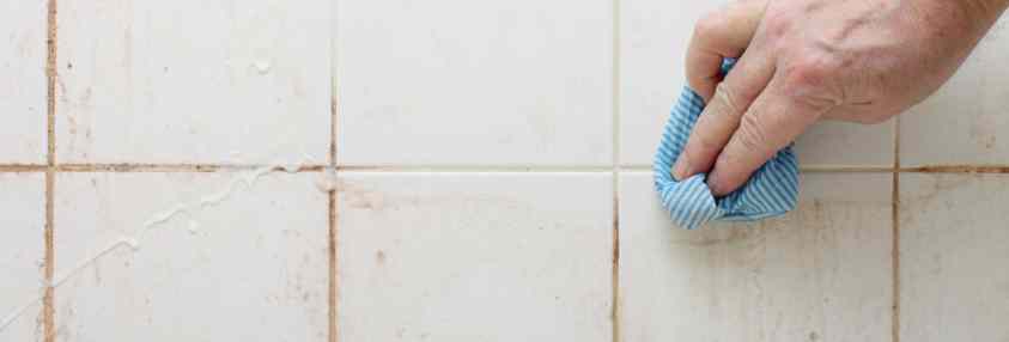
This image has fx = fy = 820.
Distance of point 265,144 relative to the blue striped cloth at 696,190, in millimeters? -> 237 mm
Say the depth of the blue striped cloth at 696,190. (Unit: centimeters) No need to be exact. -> 43 cm
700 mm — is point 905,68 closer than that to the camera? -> yep
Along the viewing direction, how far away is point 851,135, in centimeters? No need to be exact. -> 46 cm
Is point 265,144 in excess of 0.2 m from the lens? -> yep
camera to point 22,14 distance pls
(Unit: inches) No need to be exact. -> 18 in
